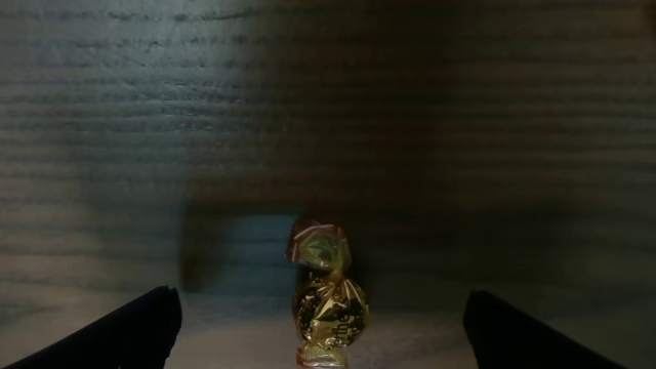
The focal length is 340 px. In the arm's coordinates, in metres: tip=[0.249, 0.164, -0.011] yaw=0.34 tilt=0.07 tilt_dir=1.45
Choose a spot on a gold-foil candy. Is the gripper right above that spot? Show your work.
Gold-foil candy: pixel (328, 309)
Where the gripper would land: (327, 290)
Error right in the picture ~ 0.000 m
Error up in the picture ~ 0.000 m
Picture right, in the arm's axes = (cos(yaw), sin(yaw)) = (cos(0.34), sin(0.34)) = (0.943, 0.333)
Picture up, in the arm's axes = (-sin(yaw), cos(yaw)) = (-0.333, 0.943)
Move = error right * picture right + error up * picture up = 0.000 * (0.943, 0.333) + 0.000 * (-0.333, 0.943) = (0.000, 0.000) m
Goal = tip + move = (0.249, 0.164) + (0.000, 0.000) = (0.249, 0.164) m
Distance to move = sqrt(0.000**2 + 0.000**2) = 0.000 m
Lined up (within 0.02 m)? 0.000 < 0.02, so yes
